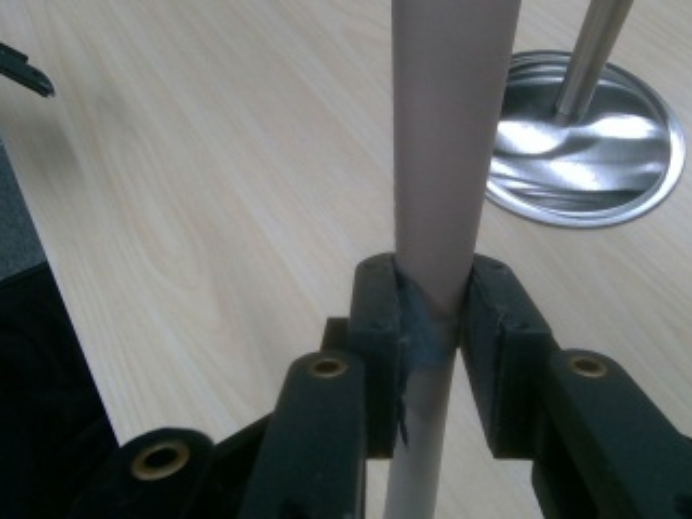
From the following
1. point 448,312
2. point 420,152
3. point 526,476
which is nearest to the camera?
point 420,152

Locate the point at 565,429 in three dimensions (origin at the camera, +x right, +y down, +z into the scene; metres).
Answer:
(0.030, 0.023, 0.062)

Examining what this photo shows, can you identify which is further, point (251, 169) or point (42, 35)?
point (42, 35)

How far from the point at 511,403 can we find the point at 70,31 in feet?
1.384

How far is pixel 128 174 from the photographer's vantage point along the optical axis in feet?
0.976

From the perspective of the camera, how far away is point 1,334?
14.34 inches

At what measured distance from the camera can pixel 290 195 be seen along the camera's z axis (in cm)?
27.8

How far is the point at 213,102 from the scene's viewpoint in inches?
12.58

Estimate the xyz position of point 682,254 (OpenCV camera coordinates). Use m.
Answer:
(0.181, -0.003, 0.237)

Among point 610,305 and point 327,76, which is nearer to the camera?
point 610,305

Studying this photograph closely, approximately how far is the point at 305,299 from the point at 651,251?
0.187 meters

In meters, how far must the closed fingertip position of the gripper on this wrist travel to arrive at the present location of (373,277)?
0.023

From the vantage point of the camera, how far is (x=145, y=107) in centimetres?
32.3

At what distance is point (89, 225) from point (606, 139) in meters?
0.308

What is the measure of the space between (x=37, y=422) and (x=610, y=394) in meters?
0.366

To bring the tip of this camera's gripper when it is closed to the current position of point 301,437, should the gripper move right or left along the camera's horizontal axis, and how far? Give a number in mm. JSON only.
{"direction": "left", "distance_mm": 23}

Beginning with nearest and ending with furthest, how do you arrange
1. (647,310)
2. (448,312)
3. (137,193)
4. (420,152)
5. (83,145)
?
(420,152), (448,312), (647,310), (137,193), (83,145)

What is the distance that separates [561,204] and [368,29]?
19.1cm

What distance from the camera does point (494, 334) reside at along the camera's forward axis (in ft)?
0.252

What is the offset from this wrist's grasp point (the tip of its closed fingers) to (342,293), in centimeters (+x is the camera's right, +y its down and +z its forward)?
(-1.9, 0.9, 13.5)

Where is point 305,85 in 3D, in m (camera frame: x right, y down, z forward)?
(-0.026, -0.117, 0.319)

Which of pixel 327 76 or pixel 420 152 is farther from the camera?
pixel 327 76

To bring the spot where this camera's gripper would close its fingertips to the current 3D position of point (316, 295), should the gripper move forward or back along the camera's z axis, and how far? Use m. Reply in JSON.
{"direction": "forward", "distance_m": 0.137}

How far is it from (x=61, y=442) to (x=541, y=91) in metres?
0.383

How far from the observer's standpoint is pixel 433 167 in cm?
7.2

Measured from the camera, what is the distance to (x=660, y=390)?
0.208 m

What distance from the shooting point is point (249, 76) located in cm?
32.7
